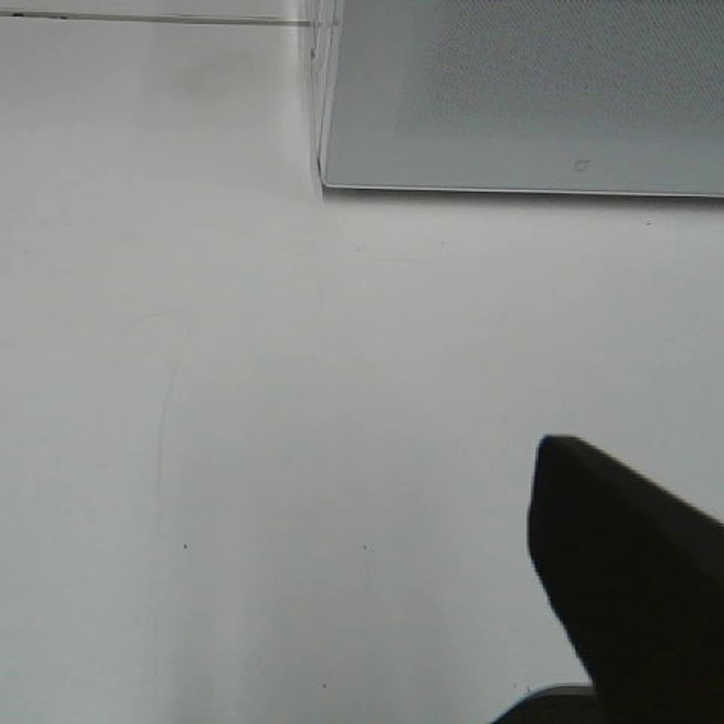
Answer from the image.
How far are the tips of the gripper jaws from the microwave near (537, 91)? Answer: 43.5 cm.
